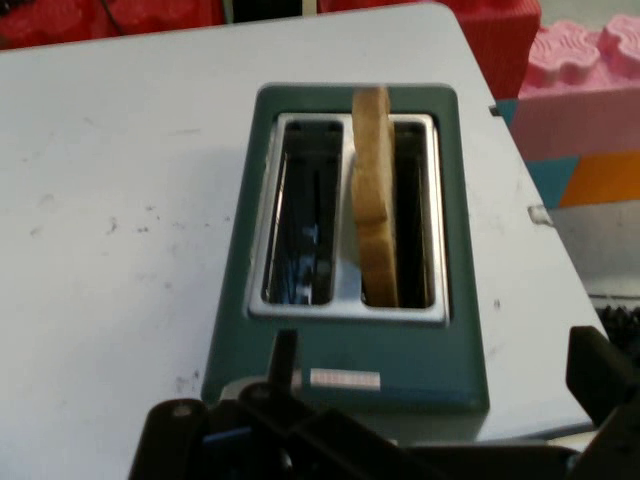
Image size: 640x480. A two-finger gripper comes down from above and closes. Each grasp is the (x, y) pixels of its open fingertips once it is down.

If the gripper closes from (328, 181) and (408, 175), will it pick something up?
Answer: Yes

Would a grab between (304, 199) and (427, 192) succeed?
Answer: Yes

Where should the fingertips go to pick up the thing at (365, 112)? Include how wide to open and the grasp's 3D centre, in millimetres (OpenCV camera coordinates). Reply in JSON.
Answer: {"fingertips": [[330, 174], [403, 172]], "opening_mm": 37, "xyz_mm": [24, -34, 308]}

